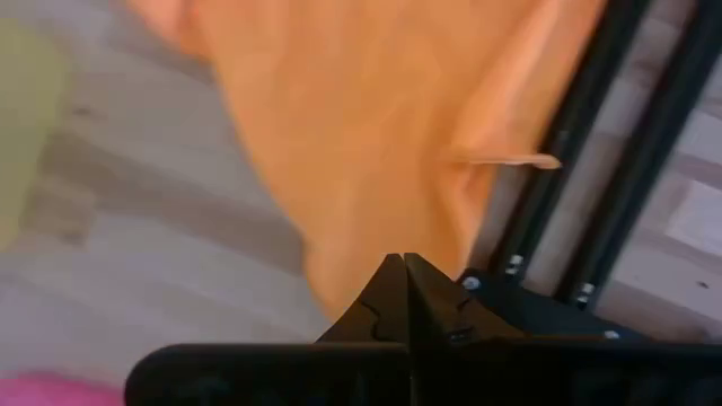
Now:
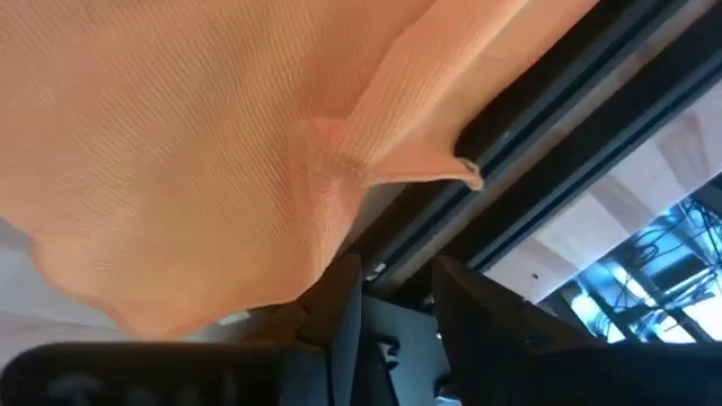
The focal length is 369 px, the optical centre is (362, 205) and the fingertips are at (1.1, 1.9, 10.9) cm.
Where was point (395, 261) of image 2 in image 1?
[525, 252]
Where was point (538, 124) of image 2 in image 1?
[583, 122]
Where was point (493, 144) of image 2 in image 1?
[557, 141]
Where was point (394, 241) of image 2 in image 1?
[518, 234]
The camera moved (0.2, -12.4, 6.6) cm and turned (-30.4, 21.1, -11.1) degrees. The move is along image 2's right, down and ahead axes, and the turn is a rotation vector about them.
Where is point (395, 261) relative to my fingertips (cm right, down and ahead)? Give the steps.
Match in image 1: (525, 252)
Lens distortion: small
Without the rotation = (525, 252) rotated by (30.4, -21.1, 11.1) degrees = (390, 69)
Shift in y = 69 - 261 = -192 px
Pixels from centre = 69 - 205 = -136 px
Depth = (focal length * move down - pixels from centre * move ahead) / shift = (369 * (-12.4) - (-136) * 6.6) / (-192) = (-4575.6 - (-897.6)) / (-192) = -3678 / (-192) = 19.2 cm
Right of the camera = (x - centre x) * depth / focal length = (395 - 362) * 19.2 / 369 = 1.7 cm
Down from the camera = (y - centre y) * depth / focal length = (261 - 205) * 19.2 / 369 = 2.9 cm
Offset = (right, down, depth) - fingertips = (1.7, 2.9, 19.2) - (1.1, 1.9, 10.9) = (0.6, 1.0, 8.3) cm
Between the fingers? no
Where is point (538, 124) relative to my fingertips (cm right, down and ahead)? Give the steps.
Match in image 1: (583, 122)
Lens distortion: small
Without the rotation = (583, 122) rotated by (30.4, -21.1, 11.1) degrees = (489, -59)
Shift in y = -59 - 124 = -183 px
Pixels from centre = -59 - 205 = -264 px
Depth = (focal length * move down - pixels from centre * move ahead) / shift = (369 * (-12.4) - (-264) * 6.6) / (-183) = (-4575.6 - (-1742.4)) / (-183) = -2833.2 / (-183) = 15.5 cm
Right of the camera = (x - centre x) * depth / focal length = (538 - 362) * 15.5 / 369 = 7.4 cm
Down from the camera = (y - centre y) * depth / focal length = (124 - 205) * 15.5 / 369 = -3.4 cm
Offset = (right, down, depth) - fingertips = (7.4, -3.4, 15.5) - (1.1, 1.9, 10.9) = (6.3, -5.3, 4.6) cm
Between the fingers? no
